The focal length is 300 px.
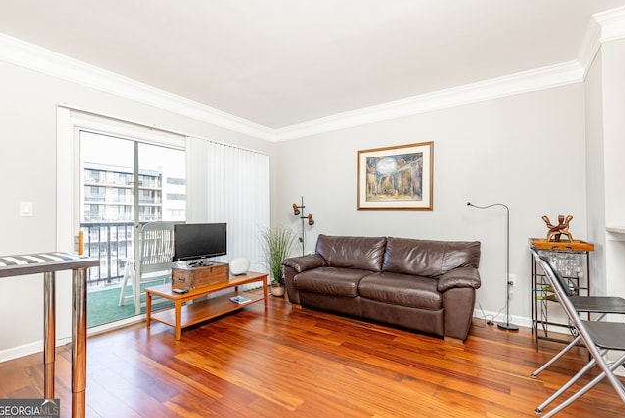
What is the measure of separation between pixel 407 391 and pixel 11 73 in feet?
12.7

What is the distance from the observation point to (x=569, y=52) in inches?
105

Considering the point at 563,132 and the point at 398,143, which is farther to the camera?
the point at 398,143

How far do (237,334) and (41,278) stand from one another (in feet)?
5.78

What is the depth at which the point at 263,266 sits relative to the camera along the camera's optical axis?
4719 millimetres

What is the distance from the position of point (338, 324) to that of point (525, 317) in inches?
75.9

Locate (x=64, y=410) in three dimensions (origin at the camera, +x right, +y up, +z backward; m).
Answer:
(-1.48, -1.21, -1.82)

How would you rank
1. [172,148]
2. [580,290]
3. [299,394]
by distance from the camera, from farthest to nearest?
[172,148]
[580,290]
[299,394]

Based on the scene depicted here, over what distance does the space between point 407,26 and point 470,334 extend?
2.79 metres

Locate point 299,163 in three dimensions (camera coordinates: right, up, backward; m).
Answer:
(-0.21, 0.72, -4.82)

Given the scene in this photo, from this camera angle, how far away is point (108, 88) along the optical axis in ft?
9.90

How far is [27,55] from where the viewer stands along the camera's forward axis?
8.31ft

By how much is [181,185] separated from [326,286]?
2184 millimetres

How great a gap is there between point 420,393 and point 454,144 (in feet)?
8.72

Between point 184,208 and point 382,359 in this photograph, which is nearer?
point 382,359

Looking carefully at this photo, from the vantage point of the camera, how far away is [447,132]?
3.54 m

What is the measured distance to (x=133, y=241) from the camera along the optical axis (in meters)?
3.36

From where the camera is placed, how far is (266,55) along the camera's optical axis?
271 centimetres

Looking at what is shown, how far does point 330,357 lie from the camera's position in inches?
97.0

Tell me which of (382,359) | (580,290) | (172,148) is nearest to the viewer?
(382,359)

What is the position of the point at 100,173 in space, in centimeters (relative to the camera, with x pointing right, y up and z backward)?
(-235, 39, -336)

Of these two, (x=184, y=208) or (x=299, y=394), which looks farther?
(x=184, y=208)

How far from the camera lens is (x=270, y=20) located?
2219mm
